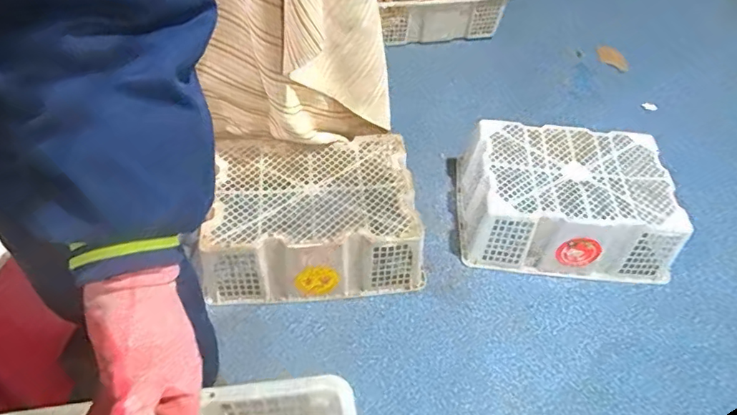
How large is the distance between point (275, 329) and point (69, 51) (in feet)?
2.596

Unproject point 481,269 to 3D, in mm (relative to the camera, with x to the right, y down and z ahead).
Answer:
(249, 137, 1119)

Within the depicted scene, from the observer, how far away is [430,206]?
1.252 metres

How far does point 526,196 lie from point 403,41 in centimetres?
75.8

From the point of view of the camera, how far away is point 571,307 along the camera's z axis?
106.6cm

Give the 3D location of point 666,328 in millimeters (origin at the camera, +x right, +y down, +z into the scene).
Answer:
(625, 253, 1064)

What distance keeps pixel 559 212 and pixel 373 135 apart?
0.434 meters

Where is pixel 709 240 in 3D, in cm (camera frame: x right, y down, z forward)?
(79.4, 7.6, 118.0)

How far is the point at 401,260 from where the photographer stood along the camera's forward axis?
102.1cm

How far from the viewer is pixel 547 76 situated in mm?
1659

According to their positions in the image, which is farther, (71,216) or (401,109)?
(401,109)

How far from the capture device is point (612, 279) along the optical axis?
43.31 inches

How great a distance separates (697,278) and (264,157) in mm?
994

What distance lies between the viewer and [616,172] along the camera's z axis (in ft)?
3.661

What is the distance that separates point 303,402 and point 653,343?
863 millimetres

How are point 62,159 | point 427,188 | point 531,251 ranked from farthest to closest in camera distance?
point 427,188
point 531,251
point 62,159

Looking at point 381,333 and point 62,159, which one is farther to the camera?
point 381,333

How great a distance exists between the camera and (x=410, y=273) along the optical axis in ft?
3.459

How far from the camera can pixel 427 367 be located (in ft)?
3.204

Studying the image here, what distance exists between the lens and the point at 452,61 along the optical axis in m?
1.659

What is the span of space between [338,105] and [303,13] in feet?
1.028

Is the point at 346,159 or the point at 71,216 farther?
the point at 346,159

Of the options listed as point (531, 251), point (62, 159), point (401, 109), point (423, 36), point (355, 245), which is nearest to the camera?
point (62, 159)
